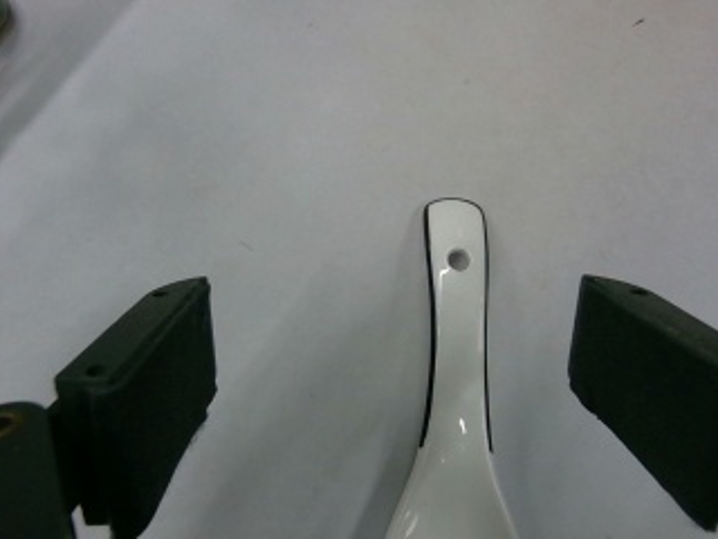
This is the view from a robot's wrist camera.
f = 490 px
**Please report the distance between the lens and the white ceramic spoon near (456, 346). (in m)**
0.129 m

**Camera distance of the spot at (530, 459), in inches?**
5.3 in

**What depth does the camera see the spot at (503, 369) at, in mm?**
138 mm

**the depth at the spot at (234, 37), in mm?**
149 mm

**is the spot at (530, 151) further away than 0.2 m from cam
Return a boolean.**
false

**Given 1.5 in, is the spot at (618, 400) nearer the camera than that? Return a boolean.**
false

